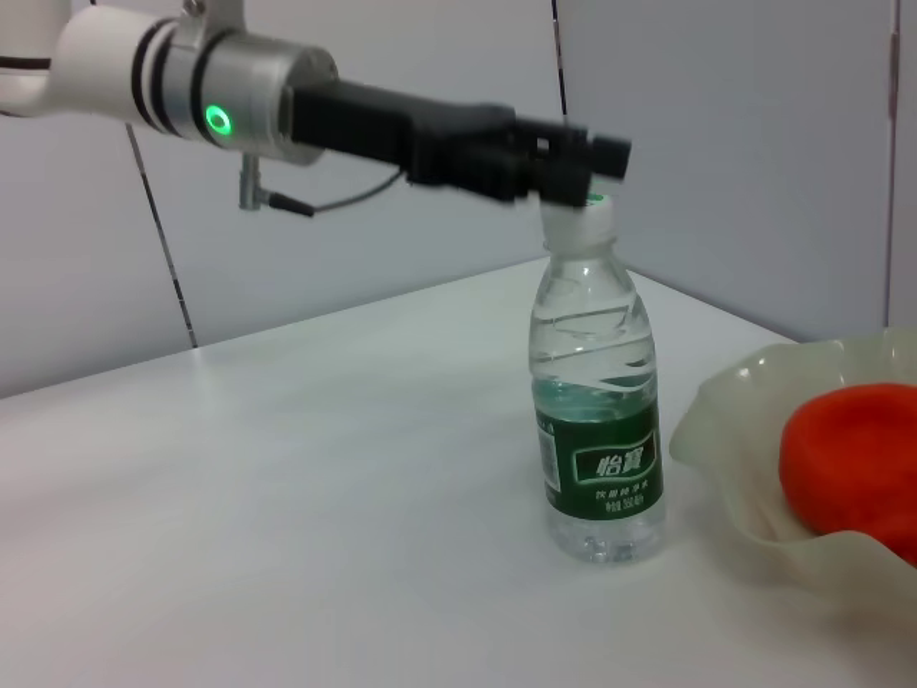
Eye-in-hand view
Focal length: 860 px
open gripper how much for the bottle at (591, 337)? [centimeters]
5.5
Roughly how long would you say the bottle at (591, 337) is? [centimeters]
16.7
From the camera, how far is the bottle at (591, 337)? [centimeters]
38.1
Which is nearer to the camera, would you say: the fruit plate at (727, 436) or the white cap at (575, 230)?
white cap
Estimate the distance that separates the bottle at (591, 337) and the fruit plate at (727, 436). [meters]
0.115
